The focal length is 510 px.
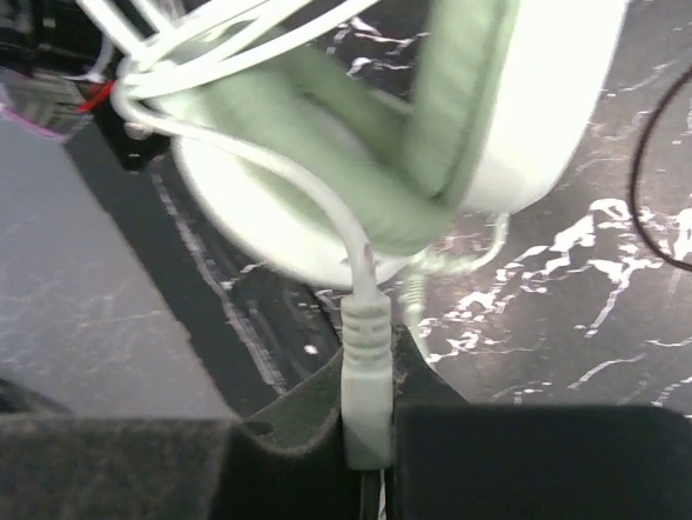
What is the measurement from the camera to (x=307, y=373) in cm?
40.7

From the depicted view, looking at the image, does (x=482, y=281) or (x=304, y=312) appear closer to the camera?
(x=482, y=281)

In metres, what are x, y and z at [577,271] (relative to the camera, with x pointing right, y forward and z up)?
(0.151, 0.317, -0.007)

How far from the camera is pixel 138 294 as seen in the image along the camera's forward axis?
1.467ft

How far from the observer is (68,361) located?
0.492 m

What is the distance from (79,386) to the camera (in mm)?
493

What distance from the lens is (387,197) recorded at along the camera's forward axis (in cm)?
15.7

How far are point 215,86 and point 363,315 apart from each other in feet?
0.313

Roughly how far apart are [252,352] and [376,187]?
290 mm

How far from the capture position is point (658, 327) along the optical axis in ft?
1.001

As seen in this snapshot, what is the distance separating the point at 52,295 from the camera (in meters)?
0.483

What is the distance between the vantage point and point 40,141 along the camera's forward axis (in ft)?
1.487

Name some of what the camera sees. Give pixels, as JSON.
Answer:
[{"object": "pale cable", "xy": [200, 45]}, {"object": "ear cups", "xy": [458, 104]}]

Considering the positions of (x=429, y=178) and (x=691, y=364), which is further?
(x=691, y=364)

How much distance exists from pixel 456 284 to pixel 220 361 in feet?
0.682

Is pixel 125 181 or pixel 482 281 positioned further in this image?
pixel 125 181

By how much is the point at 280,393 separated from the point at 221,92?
300 mm

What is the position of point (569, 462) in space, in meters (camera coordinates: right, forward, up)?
(0.014, 0.030, -0.013)
